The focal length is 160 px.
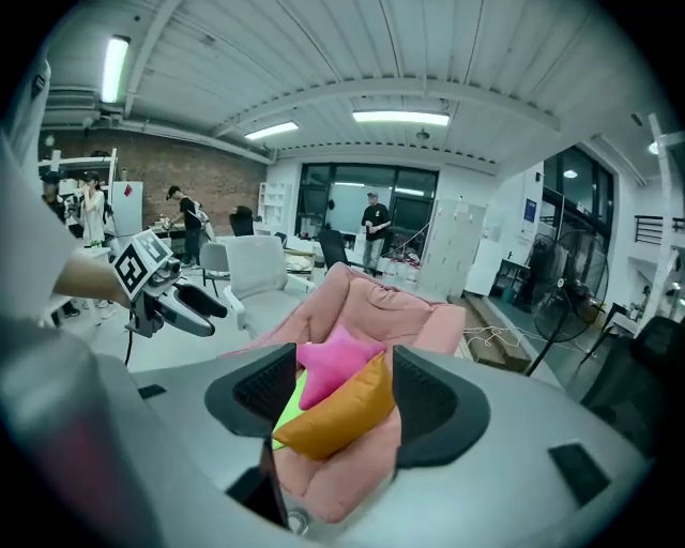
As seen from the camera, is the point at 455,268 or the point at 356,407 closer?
the point at 356,407

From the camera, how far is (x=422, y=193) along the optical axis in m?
3.176

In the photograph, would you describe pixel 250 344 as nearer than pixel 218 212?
Yes

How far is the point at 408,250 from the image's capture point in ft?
11.508

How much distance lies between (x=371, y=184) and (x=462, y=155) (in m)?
2.066

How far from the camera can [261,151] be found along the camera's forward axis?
3404 millimetres

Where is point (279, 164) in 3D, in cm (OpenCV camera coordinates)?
(-184.5, -298.6, 393.4)

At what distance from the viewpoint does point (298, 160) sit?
371.9 cm

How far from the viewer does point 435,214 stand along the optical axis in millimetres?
2721

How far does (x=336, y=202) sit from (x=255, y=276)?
338.8cm

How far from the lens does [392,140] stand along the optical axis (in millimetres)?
2679

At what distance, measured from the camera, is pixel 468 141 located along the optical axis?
1904mm

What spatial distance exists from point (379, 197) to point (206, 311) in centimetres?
388.7

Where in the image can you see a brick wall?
[161, 161]

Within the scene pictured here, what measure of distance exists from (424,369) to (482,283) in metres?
3.488

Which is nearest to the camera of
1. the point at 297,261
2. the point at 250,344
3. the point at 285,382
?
the point at 285,382

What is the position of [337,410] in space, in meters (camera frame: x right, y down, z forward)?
(-0.018, 0.347, 0.324)

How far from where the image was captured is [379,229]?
290.2 cm
